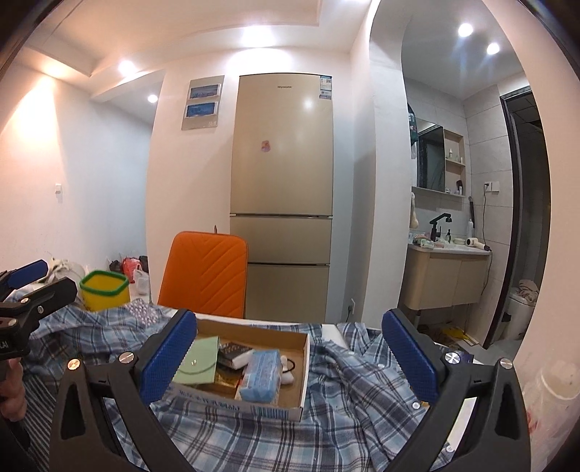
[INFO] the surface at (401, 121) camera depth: 107.3 centimetres
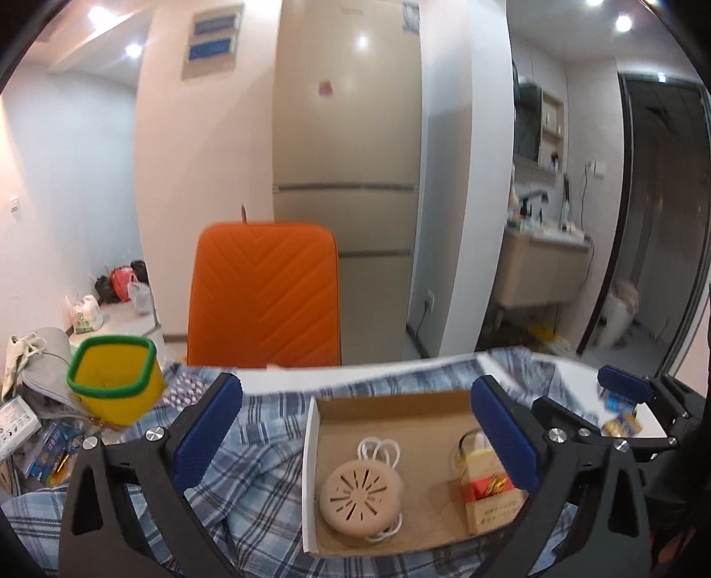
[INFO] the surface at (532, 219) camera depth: 151.0 centimetres
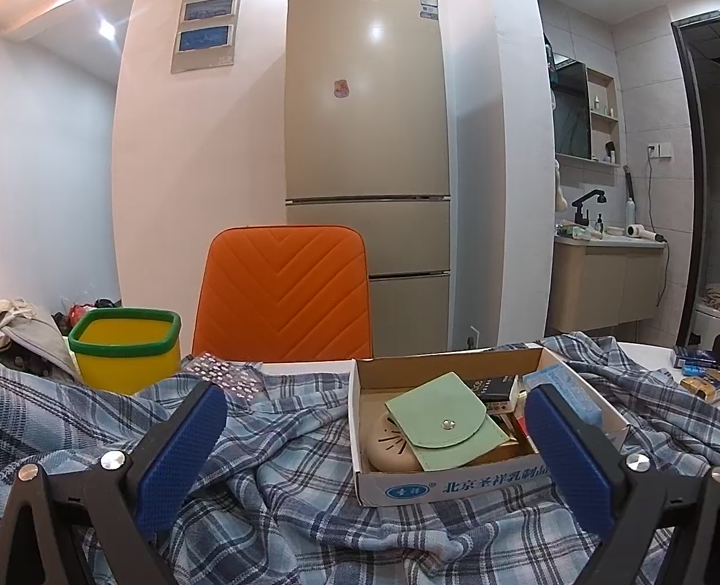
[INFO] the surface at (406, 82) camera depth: 98.4 centimetres
